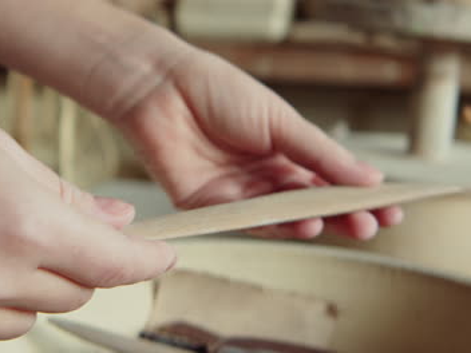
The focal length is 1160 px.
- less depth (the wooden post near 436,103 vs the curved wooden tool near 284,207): the curved wooden tool
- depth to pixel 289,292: 57.3 cm
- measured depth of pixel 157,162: 65.5 cm
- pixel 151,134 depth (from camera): 65.3 cm
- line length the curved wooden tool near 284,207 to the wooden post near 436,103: 70.3 cm
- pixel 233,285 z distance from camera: 57.1 cm
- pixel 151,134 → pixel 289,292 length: 13.3 cm
